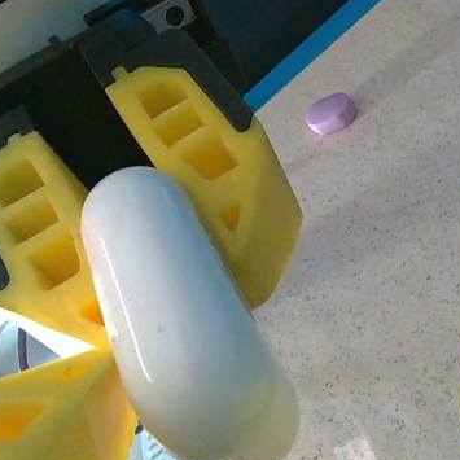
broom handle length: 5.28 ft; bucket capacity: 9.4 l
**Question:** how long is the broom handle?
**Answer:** 5.28 ft

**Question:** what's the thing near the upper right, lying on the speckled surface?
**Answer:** a small pinkish-purple oval, like a pill

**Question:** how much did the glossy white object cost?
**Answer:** i can't tell its price from a photo.

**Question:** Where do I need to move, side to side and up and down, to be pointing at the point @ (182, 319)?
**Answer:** Left: 0.018 meters and up: 0.022 meters.

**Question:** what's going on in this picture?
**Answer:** yellow gripper fingers are around a smooth white rounded object above a speckled countertop, with a small pinkish-purple oval lying nearby.

